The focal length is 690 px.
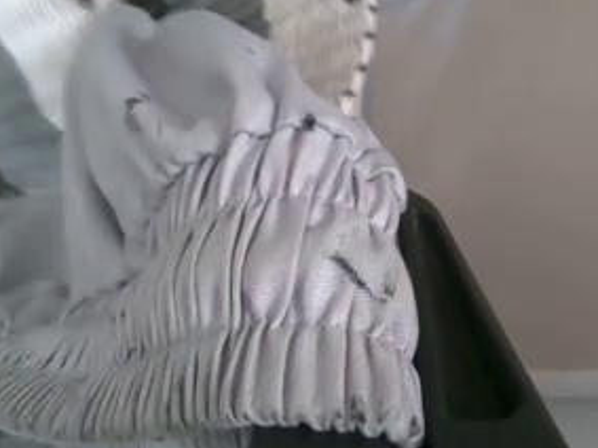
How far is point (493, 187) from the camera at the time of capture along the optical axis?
115.3 centimetres

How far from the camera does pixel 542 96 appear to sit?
3.766 ft

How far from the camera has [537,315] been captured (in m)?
1.03

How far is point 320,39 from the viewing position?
2.138 feet

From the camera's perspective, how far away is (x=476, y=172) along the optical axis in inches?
46.61

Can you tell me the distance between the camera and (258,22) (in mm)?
710

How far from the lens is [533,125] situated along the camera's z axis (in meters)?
1.14

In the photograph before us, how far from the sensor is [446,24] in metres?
1.34

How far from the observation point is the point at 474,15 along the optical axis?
1304 millimetres
